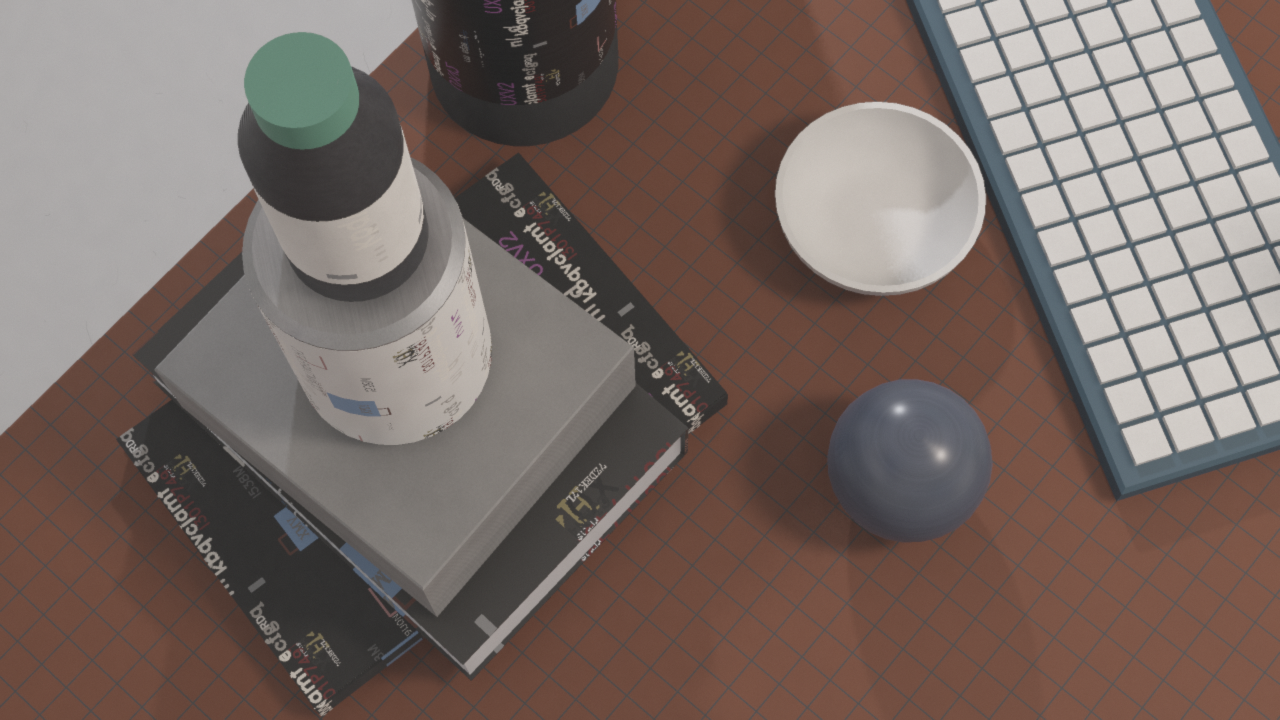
Measured from the camera, the farther of the ball near <909, 460> and pixel <471, 185> is pixel <471, 185>.
Relative to the camera, the bowl near <880, 198> sits at a depth of 84.1 cm.
The real-world distance between the bowl near <880, 198> and the bottle near <331, 169> is approximately 36.5 cm.
The nearer to the camera, of pixel <95, 224> and pixel <360, 121>, is pixel <360, 121>.
In this photo, of pixel <406, 454> and the bottle near <331, 169>, the one closer to the camera is the bottle near <331, 169>.
The range from the camera to pixel <1114, 64> is 84.8 cm.
Pixel <1089, 3> has a depth from the camera of 85.9 cm.
The straight-line distance between pixel <1114, 64> and the ball near <909, 460> is 23.4 cm.
